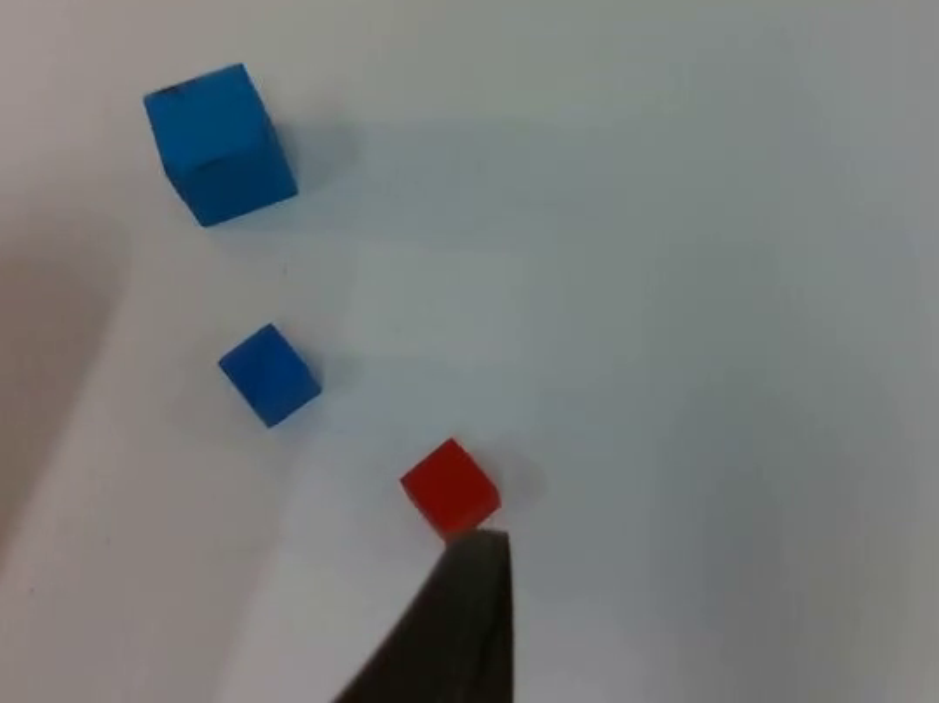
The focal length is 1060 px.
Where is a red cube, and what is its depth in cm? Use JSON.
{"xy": [450, 484], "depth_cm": 43.7}
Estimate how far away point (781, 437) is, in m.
0.466
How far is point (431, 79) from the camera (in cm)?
56.4
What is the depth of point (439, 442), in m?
0.474
